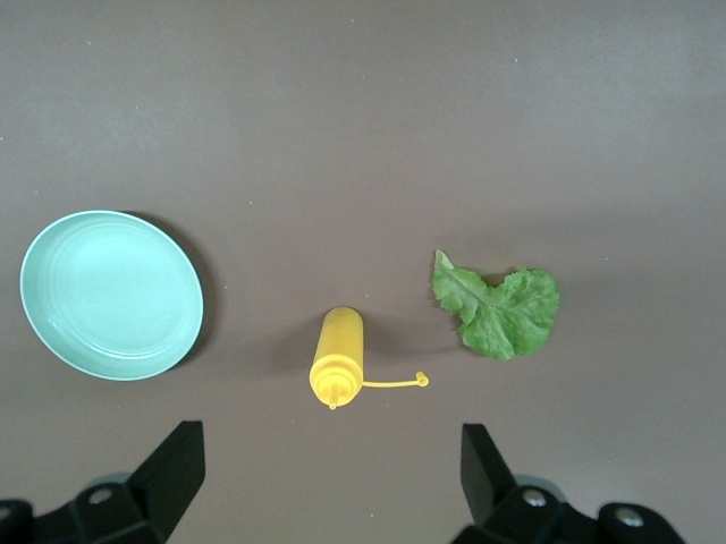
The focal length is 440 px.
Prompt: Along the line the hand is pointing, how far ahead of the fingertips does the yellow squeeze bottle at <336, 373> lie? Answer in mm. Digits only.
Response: 208

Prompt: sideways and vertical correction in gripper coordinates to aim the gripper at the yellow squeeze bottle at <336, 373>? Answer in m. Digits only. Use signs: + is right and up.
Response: (-0.012, -0.050)

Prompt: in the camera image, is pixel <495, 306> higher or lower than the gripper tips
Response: higher

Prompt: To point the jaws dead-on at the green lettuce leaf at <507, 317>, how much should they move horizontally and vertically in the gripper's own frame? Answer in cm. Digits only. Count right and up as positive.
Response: (18.0, -3.2)

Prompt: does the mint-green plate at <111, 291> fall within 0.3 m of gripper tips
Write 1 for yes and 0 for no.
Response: 0

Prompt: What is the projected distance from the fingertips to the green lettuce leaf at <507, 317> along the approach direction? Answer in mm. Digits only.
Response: 345

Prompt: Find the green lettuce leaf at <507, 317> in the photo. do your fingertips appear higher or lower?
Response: lower

